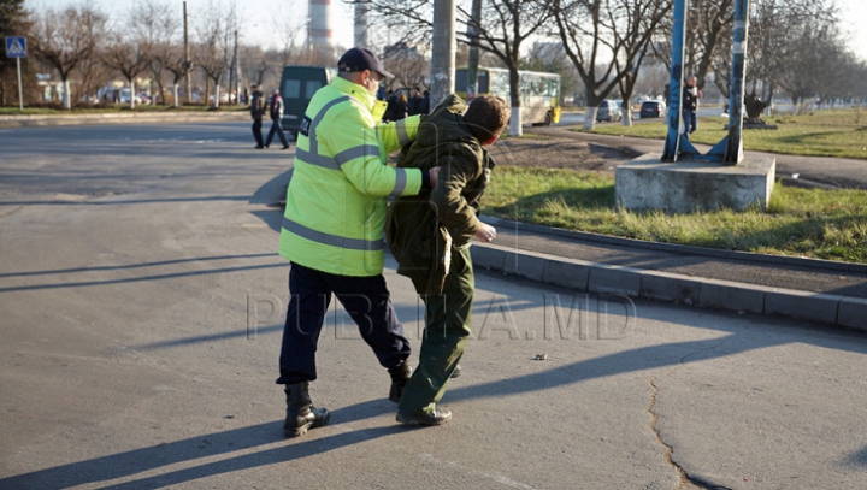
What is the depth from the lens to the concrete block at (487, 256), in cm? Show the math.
Edges: (470, 253), (504, 259)
True span parallel to the image plane ~ 33.6 cm
Span in pixels = sqrt((504 - 470)**2 + (259 - 253)**2) = 35 px
Focal length ~ 800 px
Distance from the camera = focal length * true span / span in pixels = 800 * 33.6 / 35 = 768.0 cm
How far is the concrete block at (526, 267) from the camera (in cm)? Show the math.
Edges: (504, 259), (543, 268)
True span parallel to the image plane ~ 37.9 cm
Span in pixels = sqrt((543 - 504)**2 + (268 - 259)**2) = 40 px
Distance from the camera = focal length * true span / span in pixels = 800 * 37.9 / 40 = 758.0 cm
